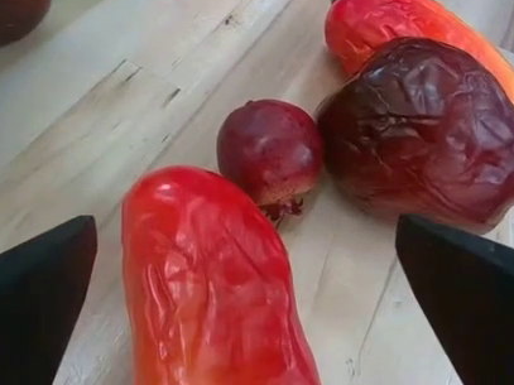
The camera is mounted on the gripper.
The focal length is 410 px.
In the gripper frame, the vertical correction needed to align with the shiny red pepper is 20 millimeters down.
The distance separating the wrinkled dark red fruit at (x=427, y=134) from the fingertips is 88 millimeters.
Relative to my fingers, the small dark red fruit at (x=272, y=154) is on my right.
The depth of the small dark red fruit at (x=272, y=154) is 168 millimeters.
